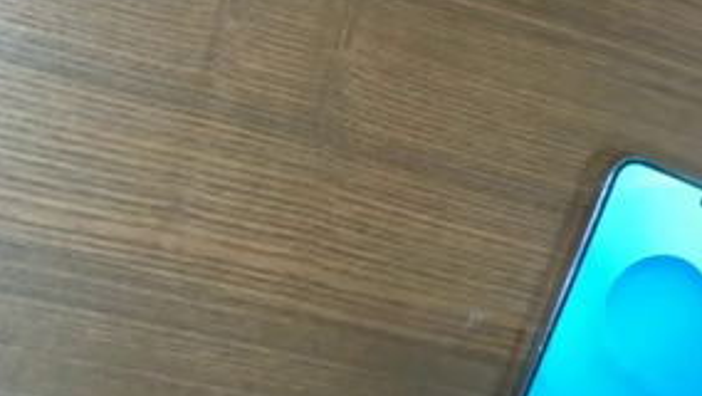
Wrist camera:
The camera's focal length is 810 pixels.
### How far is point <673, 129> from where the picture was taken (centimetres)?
27.3cm.

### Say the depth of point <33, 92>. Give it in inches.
9.7in.

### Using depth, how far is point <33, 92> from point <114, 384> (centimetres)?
9.3cm.

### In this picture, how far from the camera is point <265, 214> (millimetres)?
259mm.

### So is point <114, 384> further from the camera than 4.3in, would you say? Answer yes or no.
Yes.

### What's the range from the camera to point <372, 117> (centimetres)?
26.0cm.

